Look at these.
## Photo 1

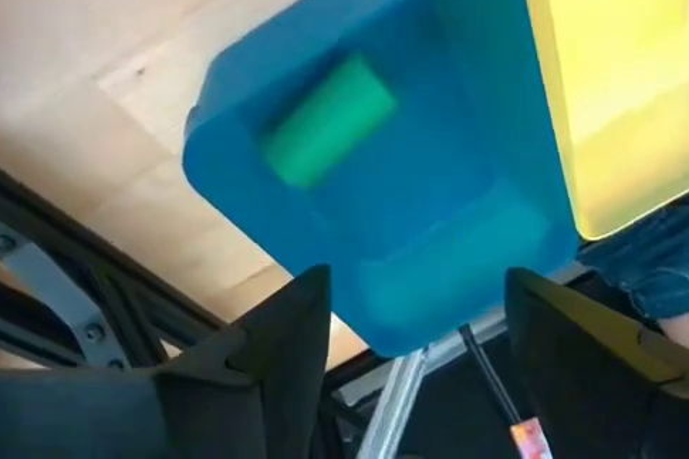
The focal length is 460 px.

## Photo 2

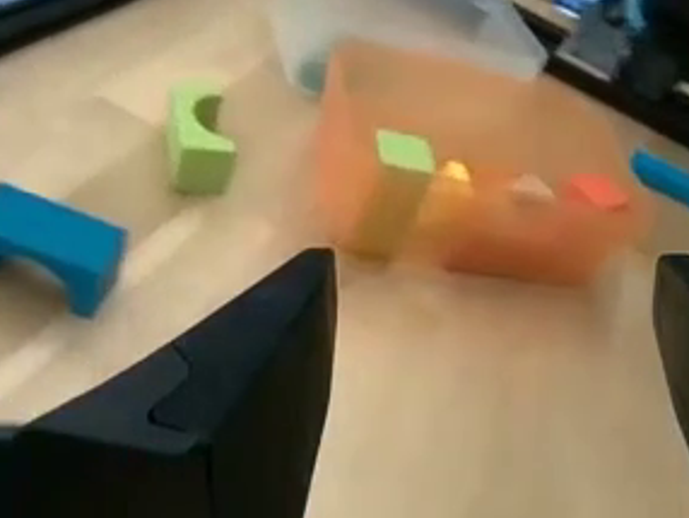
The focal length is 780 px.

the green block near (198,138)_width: 3 cm.
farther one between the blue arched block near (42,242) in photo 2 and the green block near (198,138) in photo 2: The green block.
